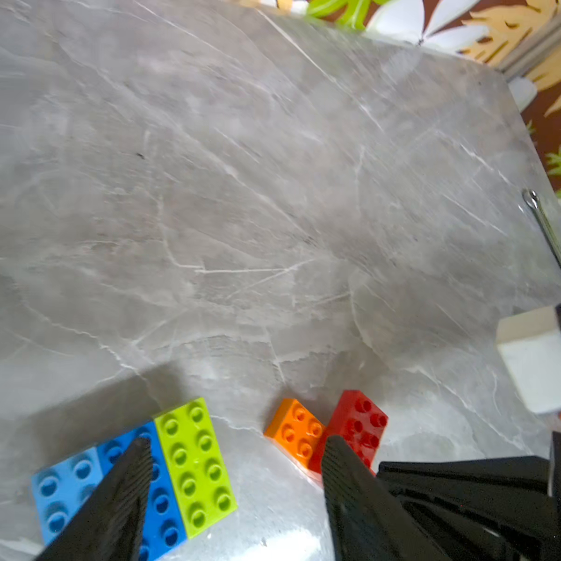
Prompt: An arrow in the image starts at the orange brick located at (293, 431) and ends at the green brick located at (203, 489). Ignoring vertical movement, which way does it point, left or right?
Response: Left.

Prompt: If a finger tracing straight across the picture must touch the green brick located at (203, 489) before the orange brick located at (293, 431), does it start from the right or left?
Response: Left.

